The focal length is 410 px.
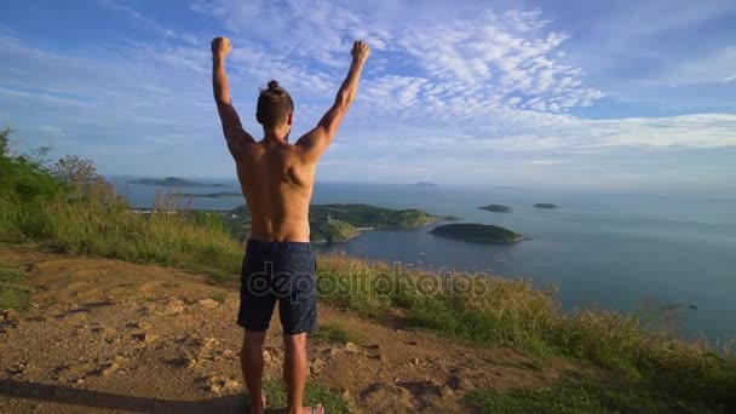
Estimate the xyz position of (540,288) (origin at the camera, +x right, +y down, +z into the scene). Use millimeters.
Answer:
(2424, 1148, 5766)

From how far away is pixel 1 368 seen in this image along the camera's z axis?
268cm

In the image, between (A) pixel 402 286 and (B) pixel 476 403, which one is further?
(A) pixel 402 286

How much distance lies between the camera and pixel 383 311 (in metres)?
5.20

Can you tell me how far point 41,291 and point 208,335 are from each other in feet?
7.08

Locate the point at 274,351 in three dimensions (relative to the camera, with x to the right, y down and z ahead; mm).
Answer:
(-753, 1161, 3293)

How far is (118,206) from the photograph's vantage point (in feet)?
24.4

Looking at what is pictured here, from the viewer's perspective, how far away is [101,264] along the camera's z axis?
212 inches

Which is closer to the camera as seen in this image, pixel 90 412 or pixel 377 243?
pixel 90 412

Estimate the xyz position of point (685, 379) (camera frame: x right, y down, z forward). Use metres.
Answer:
(3.23, 1.75, 4.17)

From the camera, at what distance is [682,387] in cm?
382

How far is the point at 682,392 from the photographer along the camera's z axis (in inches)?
145

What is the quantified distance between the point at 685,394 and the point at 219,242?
6.57 meters

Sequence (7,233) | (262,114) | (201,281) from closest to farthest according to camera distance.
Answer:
(262,114)
(201,281)
(7,233)

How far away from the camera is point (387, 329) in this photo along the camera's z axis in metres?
4.49

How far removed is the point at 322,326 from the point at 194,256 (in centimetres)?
354

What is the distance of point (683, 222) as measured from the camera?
3762cm

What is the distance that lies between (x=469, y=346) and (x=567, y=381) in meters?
0.98

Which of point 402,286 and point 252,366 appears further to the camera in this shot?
point 402,286

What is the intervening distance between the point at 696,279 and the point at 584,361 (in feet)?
45.1

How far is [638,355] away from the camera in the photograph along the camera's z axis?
183 inches

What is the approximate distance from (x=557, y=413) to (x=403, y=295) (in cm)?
298

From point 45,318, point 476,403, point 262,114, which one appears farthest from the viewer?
point 45,318
